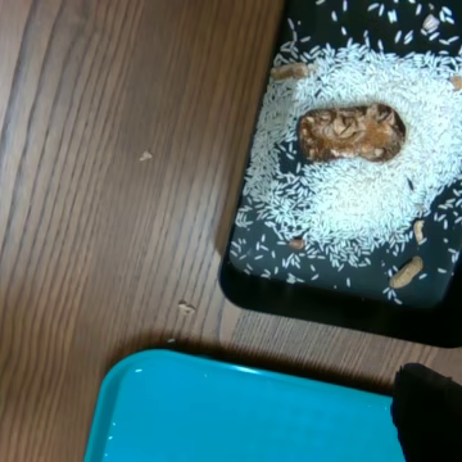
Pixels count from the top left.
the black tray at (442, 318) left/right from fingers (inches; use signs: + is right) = 7
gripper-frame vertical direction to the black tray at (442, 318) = down
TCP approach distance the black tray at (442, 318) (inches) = 7
